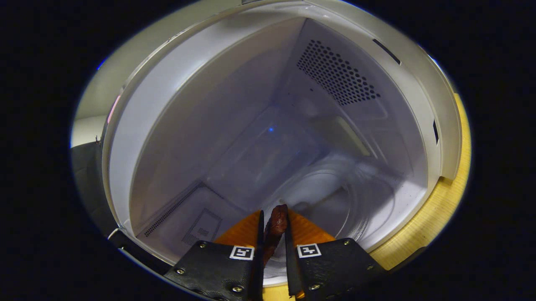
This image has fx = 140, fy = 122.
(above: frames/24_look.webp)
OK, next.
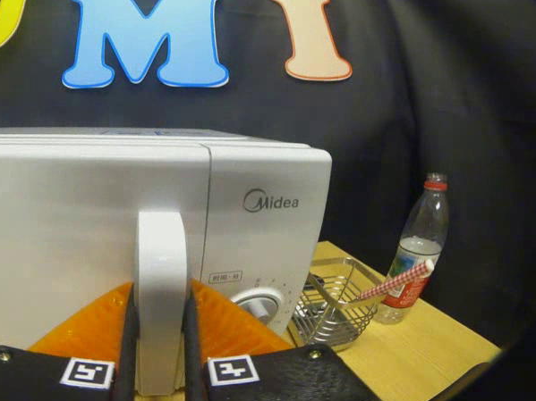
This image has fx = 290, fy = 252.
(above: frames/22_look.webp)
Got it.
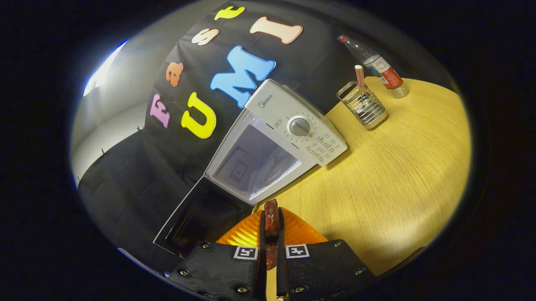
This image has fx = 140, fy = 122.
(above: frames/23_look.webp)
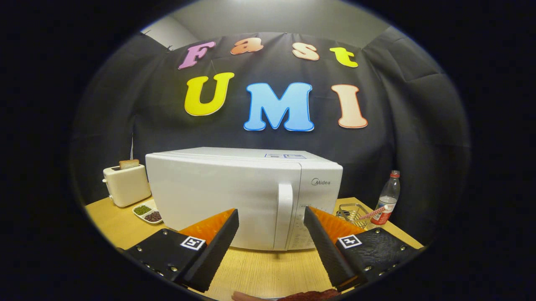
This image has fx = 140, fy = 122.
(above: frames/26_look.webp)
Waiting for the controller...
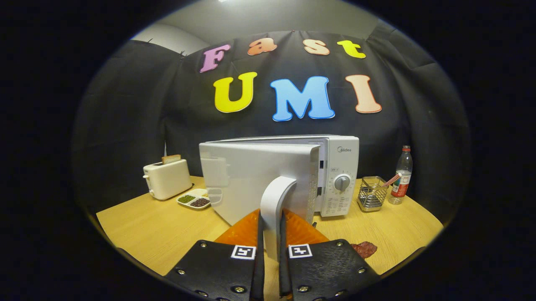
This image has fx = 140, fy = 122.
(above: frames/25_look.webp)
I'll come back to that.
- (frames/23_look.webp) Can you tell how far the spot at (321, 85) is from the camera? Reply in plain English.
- Depth: 20.0 inches.
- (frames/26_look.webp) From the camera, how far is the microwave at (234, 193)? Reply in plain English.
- 7.9 inches from the camera.
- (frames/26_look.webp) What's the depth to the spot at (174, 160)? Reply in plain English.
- Depth: 7.7 inches.
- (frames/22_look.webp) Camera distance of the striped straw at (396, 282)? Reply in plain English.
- Roughly 9.8 inches.
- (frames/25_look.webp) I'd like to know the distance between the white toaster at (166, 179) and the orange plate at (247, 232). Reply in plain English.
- Roughly 21.6 inches.
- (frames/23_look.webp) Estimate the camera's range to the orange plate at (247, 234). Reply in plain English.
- 3.5 inches.
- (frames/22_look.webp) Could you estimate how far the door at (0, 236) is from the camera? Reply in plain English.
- Looks like 3.7 inches.
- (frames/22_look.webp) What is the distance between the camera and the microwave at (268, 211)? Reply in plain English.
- Its depth is about 5.8 inches.
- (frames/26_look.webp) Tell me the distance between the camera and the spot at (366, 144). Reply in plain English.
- Roughly 22.3 inches.
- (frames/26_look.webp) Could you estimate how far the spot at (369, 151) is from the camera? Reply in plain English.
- I'd say 22.2 inches.
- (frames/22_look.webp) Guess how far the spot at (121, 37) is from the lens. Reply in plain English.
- 17.5 inches or so.
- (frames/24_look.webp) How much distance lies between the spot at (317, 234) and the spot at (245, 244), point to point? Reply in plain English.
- It's about 2.1 inches.
